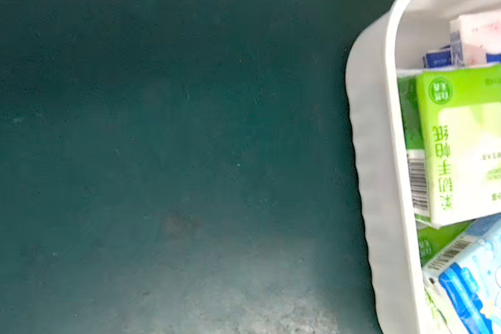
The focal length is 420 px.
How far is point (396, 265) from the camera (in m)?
0.251
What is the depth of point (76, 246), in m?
0.214
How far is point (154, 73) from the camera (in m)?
0.232
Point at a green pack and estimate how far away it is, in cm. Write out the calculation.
Location: (466, 147)
Opposite edges: (450, 69), (466, 222)
Apparent size = sqrt((466 - 450)**2 + (222 - 69)**2) = 154 px
True size ~ 7.2 cm
Distance = focal length * true size / apparent size = 420 * 7.2 / 154 = 19.6 cm
